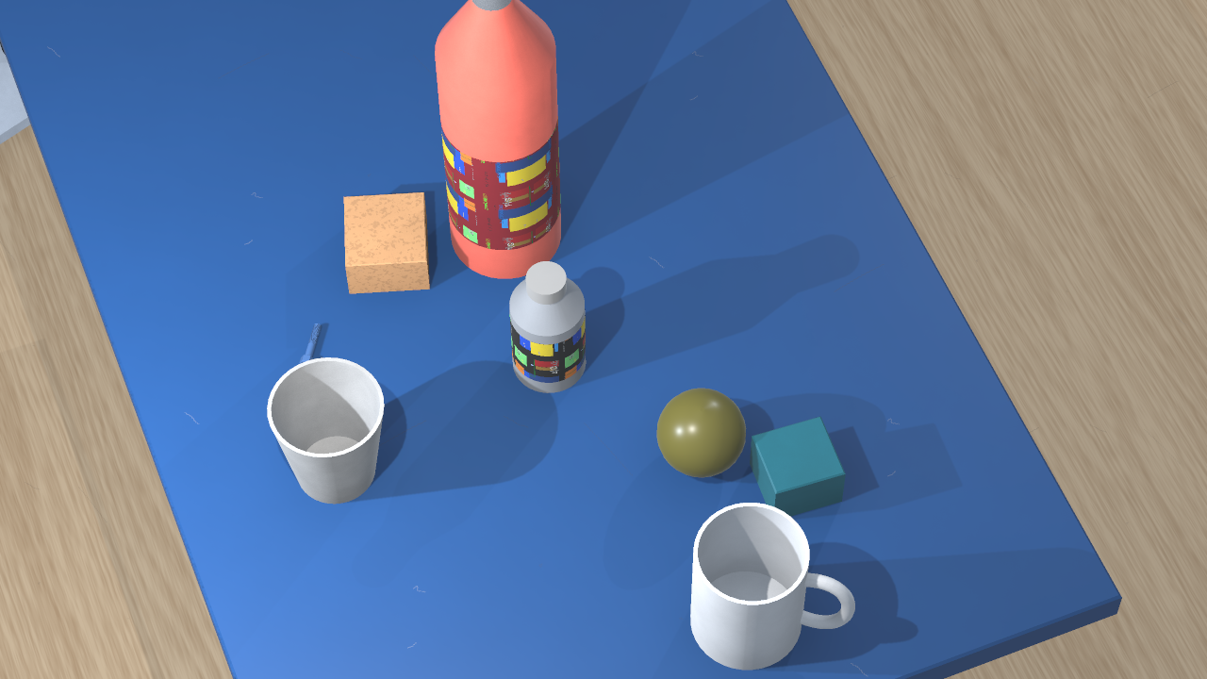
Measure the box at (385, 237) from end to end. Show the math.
Real size ≈ 7.6 cm
Opposite edges: (383, 194), (388, 290)
Size in pixels = √((388 - 383)² + (290 - 194)²) = 96 px
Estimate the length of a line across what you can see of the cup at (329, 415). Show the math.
Real size ≈ 10.7 cm
Opposite edges: (303, 362), (366, 489)
Size in pixels = √((366 - 303)² + (489 - 362)²) = 142 px
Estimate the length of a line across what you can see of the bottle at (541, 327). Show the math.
Real size ≈ 5.6 cm
Opposite edges: (510, 329), (585, 325)
Size in pixels = √((585 - 510)² + (329 - 325)²) = 75 px
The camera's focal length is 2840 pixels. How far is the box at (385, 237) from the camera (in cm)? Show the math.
Depth = focal length × real size / size in pixels = 2840 × 7.6 / 96 = 224.8 cm
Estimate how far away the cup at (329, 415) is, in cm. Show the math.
Depth = focal length × real size / size in pixels = 2840 × 10.7 / 142 = 214.0 cm
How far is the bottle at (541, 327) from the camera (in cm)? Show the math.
Depth = focal length × real size / size in pixels = 2840 × 5.6 / 75 = 212.1 cm
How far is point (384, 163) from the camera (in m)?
2.30
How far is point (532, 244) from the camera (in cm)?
220.8
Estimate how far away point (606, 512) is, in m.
2.12
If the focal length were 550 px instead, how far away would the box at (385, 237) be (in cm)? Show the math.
Depth = focal length × real size / size in pixels = 550 × 7.6 / 96 = 43.5 cm
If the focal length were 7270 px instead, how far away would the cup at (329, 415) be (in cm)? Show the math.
Depth = focal length × real size / size in pixels = 7270 × 10.7 / 142 = 547.8 cm
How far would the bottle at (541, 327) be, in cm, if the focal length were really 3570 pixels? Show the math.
Depth = focal length × real size / size in pixels = 3570 × 5.6 / 75 = 266.6 cm
